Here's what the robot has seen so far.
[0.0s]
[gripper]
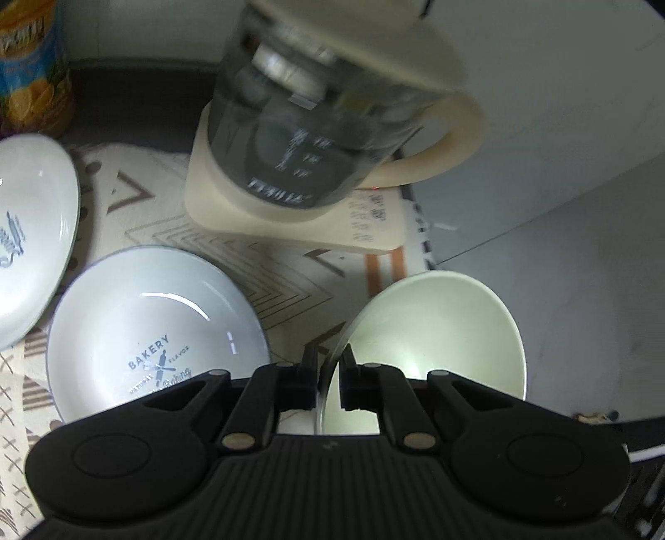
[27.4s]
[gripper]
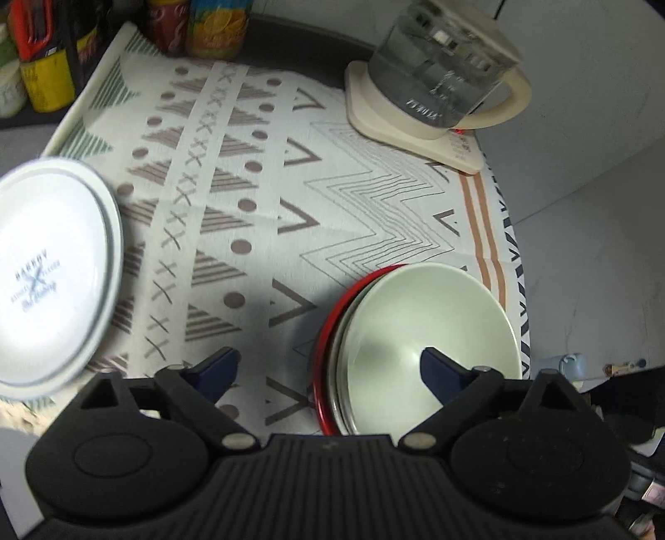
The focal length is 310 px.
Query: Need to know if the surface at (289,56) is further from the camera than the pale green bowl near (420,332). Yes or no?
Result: Yes.
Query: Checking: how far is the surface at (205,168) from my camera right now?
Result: 10.8 in.
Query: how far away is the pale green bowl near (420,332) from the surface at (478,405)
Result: 6.7 in.
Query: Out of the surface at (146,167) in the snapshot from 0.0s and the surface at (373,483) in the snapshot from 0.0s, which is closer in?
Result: The surface at (373,483) in the snapshot from 0.0s.
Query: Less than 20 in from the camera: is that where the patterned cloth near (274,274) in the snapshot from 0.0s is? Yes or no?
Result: Yes.
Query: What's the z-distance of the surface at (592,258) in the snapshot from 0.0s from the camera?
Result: 22.0 in.
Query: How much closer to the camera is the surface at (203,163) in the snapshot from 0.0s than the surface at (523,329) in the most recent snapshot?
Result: 4.8 in.
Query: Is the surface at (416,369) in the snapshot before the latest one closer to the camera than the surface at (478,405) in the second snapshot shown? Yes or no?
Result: No.
